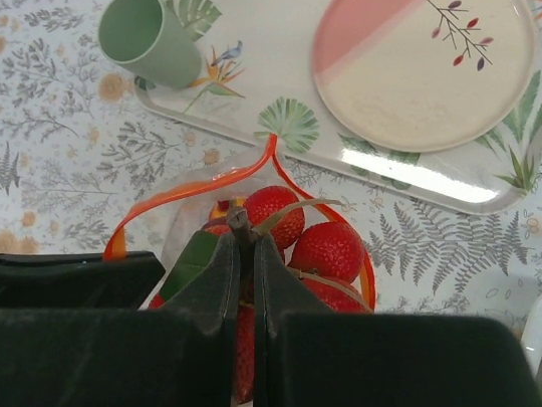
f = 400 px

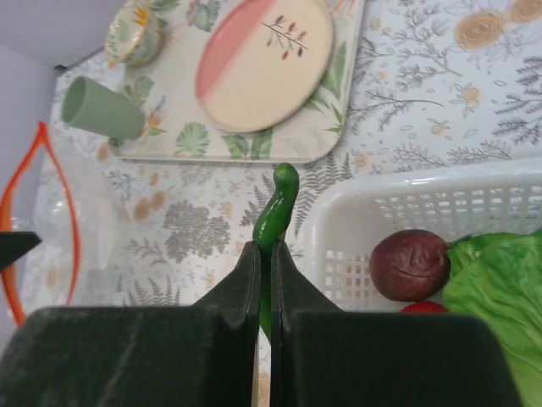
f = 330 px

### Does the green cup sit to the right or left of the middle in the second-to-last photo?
Left

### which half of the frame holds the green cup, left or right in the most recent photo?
Left

